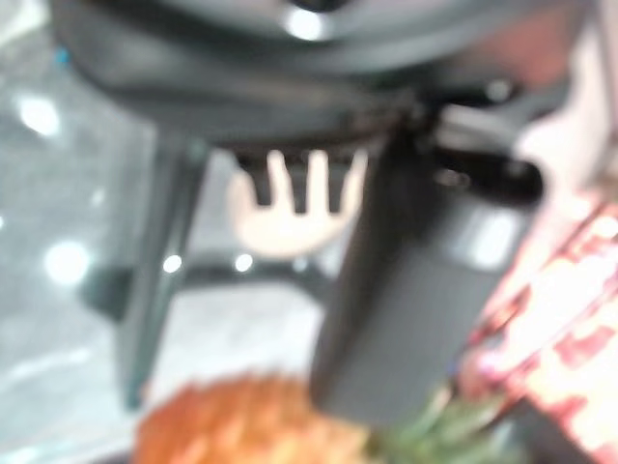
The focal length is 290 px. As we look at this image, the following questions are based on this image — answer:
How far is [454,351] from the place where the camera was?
0.250 feet

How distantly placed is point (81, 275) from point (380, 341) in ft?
1.068

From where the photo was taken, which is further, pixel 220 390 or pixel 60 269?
pixel 60 269

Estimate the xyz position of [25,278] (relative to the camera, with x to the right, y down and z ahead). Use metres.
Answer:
(-0.265, 0.032, 0.258)

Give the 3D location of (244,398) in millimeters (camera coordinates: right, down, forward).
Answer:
(-34, 69, 129)

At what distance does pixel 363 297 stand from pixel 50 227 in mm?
298

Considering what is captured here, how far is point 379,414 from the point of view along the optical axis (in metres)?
0.101

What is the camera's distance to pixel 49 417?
378 mm

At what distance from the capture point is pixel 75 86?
20.1 cm

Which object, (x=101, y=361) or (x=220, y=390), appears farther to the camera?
(x=101, y=361)

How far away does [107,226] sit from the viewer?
10.63 inches

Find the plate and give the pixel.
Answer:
[291, 208]

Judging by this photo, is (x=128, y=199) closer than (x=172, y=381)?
Yes

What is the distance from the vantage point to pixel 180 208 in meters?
0.288

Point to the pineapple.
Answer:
(240,425)

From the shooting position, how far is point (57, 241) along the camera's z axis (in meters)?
0.255

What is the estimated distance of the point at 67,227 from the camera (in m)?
0.253

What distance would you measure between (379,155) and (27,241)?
0.315m

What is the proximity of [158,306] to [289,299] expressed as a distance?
0.204 m
